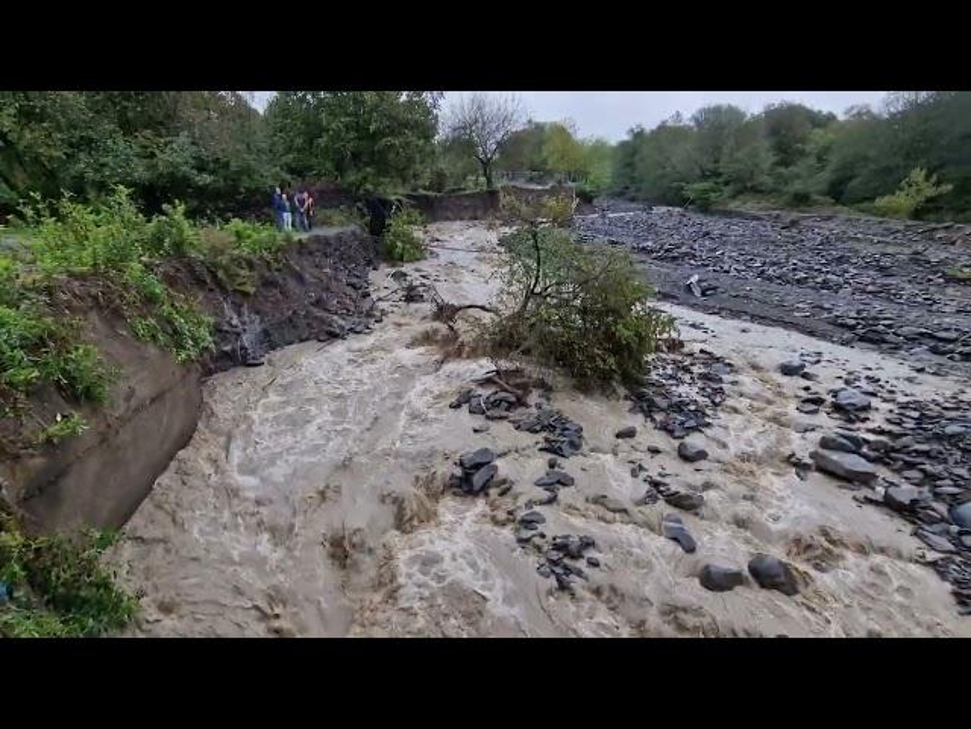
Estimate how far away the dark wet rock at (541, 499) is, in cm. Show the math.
Edge pixels: (526, 502), (558, 498)
Physical size ≈ 38.3 cm
Size in the image = √((558 - 526)² + (502 - 498)²) = 32 px
Focal length ≈ 530 px
Depth = focal length · physical size / size in the image = 530 · 38.3 / 32 = 634.3 cm
